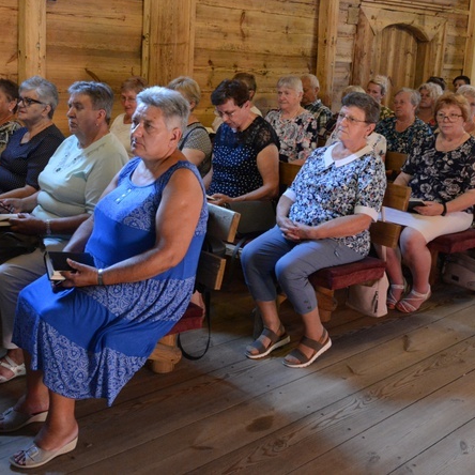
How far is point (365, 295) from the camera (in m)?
3.697
